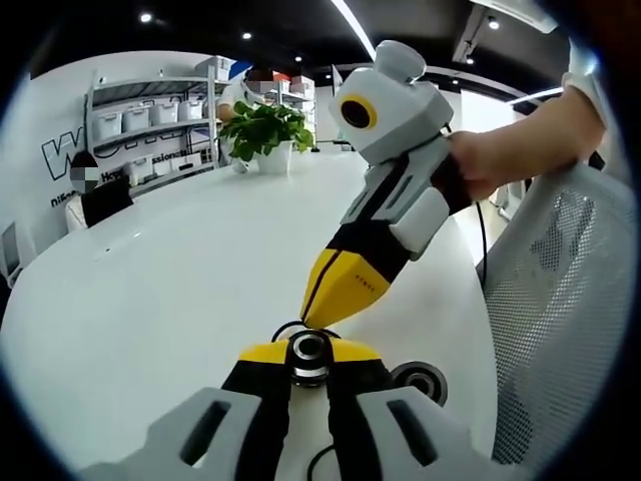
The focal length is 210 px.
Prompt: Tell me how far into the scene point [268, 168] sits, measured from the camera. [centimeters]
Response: 76.3

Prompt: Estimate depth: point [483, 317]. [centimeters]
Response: 14.6

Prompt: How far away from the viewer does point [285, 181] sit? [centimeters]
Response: 62.5

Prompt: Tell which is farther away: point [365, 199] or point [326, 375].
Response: point [365, 199]

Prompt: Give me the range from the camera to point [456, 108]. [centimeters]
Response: 378.6

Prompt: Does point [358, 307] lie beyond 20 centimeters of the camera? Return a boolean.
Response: False

